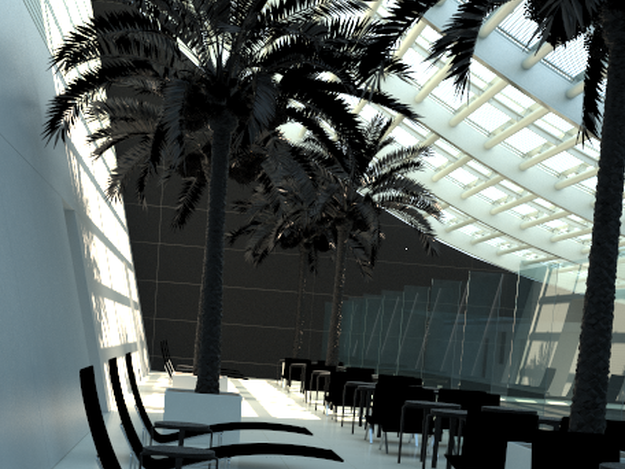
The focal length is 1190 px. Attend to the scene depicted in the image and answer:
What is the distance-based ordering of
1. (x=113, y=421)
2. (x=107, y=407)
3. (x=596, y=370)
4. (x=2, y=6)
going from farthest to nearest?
(x=107, y=407), (x=113, y=421), (x=2, y=6), (x=596, y=370)

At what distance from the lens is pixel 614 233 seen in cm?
1057

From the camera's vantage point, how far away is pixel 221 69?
15954mm

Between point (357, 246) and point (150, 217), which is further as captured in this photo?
point (150, 217)

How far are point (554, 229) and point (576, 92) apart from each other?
1332 cm

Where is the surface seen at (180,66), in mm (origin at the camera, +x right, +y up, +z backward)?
(-2328, 2851, -22023)

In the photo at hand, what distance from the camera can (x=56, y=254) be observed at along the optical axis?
1559 centimetres

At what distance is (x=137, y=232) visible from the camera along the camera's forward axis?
40399 mm

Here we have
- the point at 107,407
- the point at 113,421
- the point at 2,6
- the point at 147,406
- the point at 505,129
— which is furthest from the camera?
the point at 505,129

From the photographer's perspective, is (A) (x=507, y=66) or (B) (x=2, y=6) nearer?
(B) (x=2, y=6)

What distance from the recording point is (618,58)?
35.1 feet

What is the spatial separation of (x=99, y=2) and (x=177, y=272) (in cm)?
887

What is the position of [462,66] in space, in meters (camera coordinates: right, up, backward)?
(1.12, 1.21, -9.43)

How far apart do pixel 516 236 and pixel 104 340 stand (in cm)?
1660

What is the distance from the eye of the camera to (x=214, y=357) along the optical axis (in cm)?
1580

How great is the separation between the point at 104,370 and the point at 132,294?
50.7ft

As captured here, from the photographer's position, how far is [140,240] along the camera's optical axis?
132ft

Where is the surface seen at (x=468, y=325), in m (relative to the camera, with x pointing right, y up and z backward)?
(2.38, -1.39, -18.51)

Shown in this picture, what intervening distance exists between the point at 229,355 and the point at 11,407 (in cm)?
3079

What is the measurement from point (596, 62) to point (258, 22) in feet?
17.3

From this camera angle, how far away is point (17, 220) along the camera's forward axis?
40.2 feet

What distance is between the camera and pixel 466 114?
27.2m

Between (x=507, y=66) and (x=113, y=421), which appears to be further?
(x=507, y=66)
